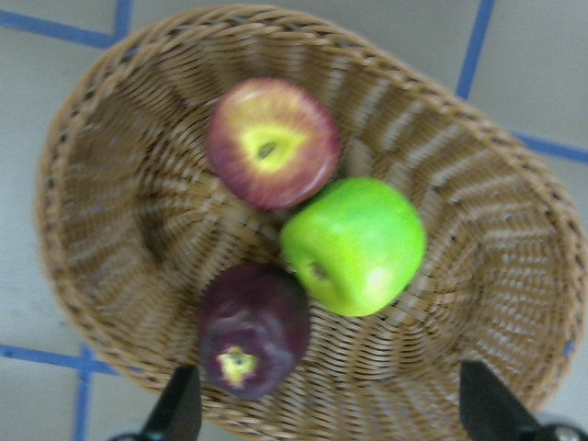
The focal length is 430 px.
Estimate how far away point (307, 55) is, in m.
0.240
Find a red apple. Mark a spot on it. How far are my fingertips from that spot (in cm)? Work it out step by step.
Where the fingertips would meet: pixel (327, 374), depth ≈ 16.0 cm
Red apple: pixel (272, 137), depth ≈ 22.4 cm
Forward = object depth - fingertip depth = 22.4 - 16.0 = 6.4 cm
Right of the fingertips ≈ -2.4 cm
Down from the fingertips ≈ -10.1 cm
Straight-line distance = sqrt(forward^2 + right^2 + down^2) = sqrt(6.4^2 + (-2.4)^2 + (-10.1)^2) = 12.2 cm
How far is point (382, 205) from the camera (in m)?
0.237
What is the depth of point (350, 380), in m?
0.319
